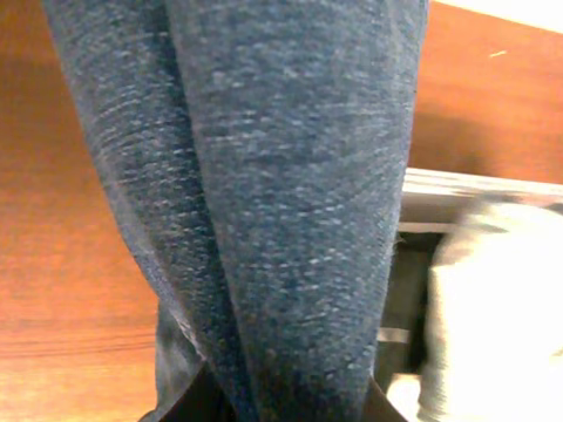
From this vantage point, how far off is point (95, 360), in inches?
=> 14.3
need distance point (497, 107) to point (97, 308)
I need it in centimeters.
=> 54.6
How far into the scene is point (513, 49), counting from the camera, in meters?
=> 0.519
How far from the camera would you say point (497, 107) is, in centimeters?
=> 51.1
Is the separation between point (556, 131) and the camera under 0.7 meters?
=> Yes
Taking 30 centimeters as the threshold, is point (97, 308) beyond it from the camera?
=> Yes
